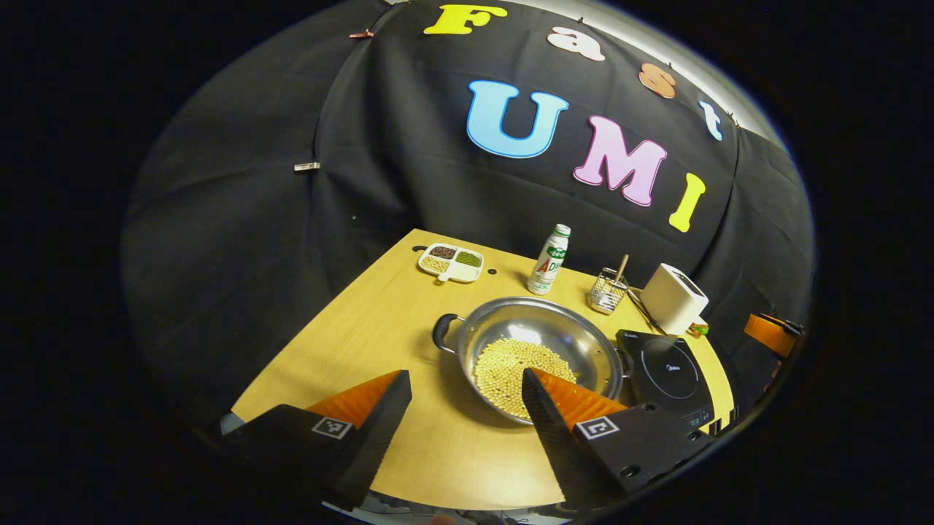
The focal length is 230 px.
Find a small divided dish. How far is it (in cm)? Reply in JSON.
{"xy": [449, 261], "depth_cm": 61.6}
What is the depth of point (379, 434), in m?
0.078
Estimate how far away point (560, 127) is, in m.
0.620
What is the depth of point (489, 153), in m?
0.689
